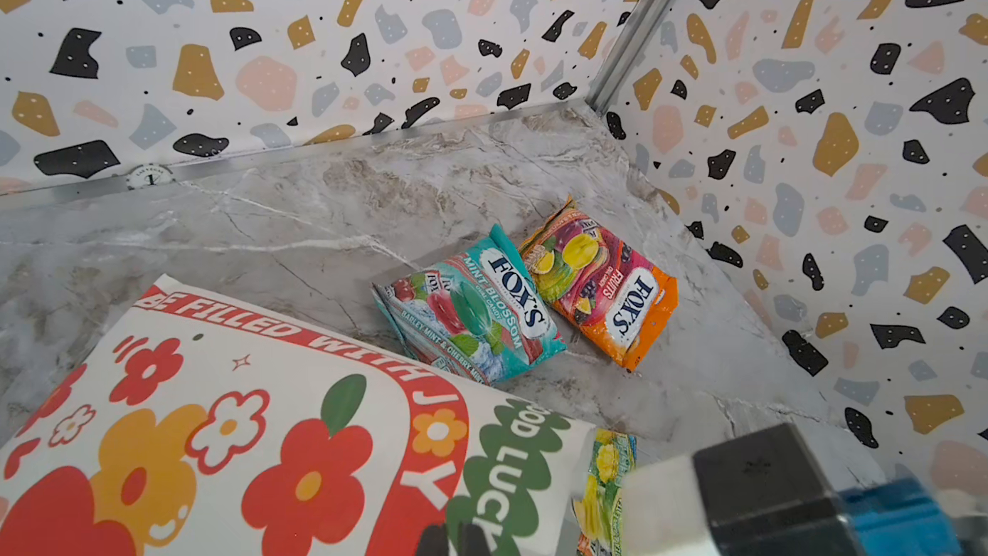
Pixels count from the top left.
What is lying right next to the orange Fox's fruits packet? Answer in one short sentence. A teal Fox's mint blossom packet is lying next to it.
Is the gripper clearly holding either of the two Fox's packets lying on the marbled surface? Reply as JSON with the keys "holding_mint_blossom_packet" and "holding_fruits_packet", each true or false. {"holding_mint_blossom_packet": false, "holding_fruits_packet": false}
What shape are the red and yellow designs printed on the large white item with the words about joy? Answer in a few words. Flowers with rounded petals
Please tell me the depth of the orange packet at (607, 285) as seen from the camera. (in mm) 495
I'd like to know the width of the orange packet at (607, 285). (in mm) 160
